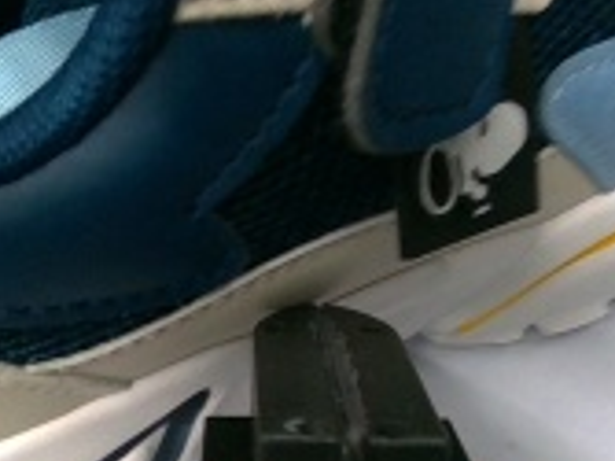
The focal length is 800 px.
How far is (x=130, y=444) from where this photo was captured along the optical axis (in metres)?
0.10

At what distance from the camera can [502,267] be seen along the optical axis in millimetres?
129

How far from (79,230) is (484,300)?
0.224ft

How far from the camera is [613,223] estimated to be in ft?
0.43

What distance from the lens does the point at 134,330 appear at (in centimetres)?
9.9

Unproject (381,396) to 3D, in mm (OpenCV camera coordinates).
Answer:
(7, 17, 80)

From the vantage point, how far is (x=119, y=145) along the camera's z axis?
7.6cm

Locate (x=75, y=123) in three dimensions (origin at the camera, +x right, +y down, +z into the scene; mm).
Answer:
(-21, -10, 73)

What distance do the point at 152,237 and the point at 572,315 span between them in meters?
0.09

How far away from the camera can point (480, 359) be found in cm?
15.0

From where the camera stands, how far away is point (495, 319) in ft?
0.46

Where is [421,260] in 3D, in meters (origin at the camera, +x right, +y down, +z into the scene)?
(0.014, 0.004, 0.103)

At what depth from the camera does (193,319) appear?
3.61 inches

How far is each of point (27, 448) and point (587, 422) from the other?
0.314ft

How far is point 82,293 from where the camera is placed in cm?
8.8

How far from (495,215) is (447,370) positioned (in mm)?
42
